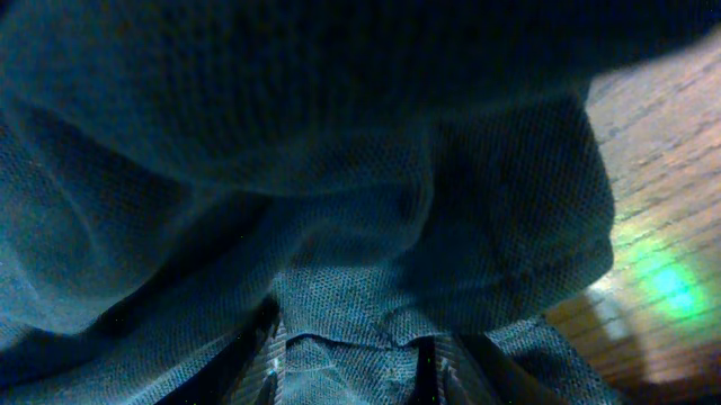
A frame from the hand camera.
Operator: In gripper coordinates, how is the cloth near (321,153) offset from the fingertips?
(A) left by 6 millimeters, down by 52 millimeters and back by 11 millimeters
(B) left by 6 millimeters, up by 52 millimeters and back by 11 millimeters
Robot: (B) left by 6 millimeters, up by 52 millimeters and back by 11 millimeters
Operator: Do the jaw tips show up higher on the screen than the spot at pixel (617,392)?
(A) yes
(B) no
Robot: (A) yes
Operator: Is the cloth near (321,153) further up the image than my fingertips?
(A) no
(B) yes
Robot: (B) yes
